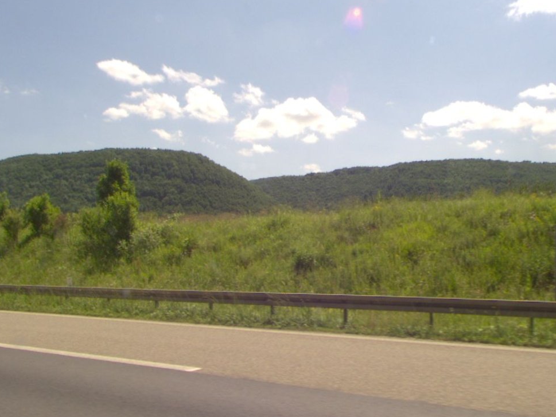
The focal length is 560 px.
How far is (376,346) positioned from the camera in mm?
10056

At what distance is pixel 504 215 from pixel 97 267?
50.8 feet

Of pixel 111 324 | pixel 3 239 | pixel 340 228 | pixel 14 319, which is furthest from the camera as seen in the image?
pixel 3 239

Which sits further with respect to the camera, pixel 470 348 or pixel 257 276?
pixel 257 276

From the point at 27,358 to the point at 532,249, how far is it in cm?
1254

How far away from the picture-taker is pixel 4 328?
13.0 meters

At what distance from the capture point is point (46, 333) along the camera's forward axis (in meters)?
12.0

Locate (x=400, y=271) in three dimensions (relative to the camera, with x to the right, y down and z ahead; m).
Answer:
(3.60, 1.79, 16.35)

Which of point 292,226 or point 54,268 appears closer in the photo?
point 292,226

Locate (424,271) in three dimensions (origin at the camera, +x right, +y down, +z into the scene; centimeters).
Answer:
(417, 172, 1570)

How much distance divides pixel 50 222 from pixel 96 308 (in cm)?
1465

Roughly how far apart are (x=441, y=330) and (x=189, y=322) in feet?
21.1

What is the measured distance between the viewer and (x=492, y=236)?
53.1 ft

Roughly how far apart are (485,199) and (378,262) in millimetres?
4663

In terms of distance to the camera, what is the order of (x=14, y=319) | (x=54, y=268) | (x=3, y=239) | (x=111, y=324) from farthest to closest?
1. (x=3, y=239)
2. (x=54, y=268)
3. (x=14, y=319)
4. (x=111, y=324)

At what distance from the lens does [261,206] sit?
72.5 ft

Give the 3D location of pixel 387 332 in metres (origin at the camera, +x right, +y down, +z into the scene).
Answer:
(2.32, 2.50, 11.61)

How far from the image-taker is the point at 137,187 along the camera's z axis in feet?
130

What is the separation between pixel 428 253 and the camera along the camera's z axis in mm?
16502

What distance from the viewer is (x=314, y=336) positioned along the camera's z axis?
1148 centimetres

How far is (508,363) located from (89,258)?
19.4 m

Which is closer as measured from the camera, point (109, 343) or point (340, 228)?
point (109, 343)

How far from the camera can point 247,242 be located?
21.0 meters
